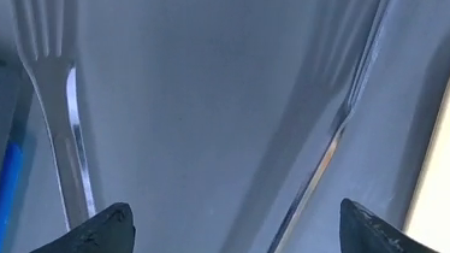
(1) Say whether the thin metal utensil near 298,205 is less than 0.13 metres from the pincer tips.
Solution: yes
